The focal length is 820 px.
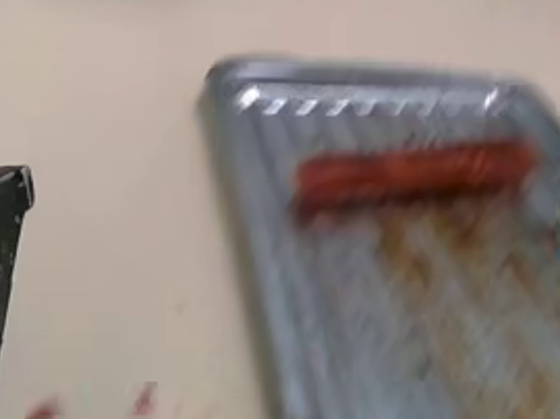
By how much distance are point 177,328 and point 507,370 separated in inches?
3.73

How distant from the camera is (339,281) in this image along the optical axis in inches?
10.02

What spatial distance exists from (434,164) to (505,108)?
0.074 metres

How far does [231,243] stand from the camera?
0.267 metres

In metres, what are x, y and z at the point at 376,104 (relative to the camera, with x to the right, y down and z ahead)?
(0.038, -0.042, 0.325)

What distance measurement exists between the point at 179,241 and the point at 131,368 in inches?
1.95

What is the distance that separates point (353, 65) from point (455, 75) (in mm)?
45

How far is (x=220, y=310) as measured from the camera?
24.8 cm

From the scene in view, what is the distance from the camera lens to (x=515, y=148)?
29.4cm

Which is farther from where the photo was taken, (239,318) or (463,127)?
(463,127)

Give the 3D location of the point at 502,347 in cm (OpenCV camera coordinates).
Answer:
(6.5, 4.0, 24.1)

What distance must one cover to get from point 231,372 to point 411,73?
159 millimetres

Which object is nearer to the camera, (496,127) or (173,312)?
(173,312)

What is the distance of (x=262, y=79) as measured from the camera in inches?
12.60

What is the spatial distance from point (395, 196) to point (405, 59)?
122 mm

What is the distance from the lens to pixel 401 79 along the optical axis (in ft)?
1.091

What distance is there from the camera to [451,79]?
33.9 centimetres

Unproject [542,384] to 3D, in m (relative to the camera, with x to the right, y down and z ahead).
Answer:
(0.073, 0.049, 0.233)

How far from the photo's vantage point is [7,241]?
0.313 ft

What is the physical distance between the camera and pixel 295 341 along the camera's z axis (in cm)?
23.5
